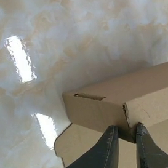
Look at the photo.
farthest of the surface at column 34, row 128 and the paper box located at column 159, row 97:
the surface at column 34, row 128
the surface at column 1, row 166 camera distance:
7 inches
the surface at column 153, row 23 depth value:
10 inches
the surface at column 1, row 71 camera range:
7 inches
the surface at column 19, row 97 camera distance:
7 inches
sensor-to-surface at column 42, row 64 distance:
7 inches
depth reading for the surface at column 23, row 74:
7 inches
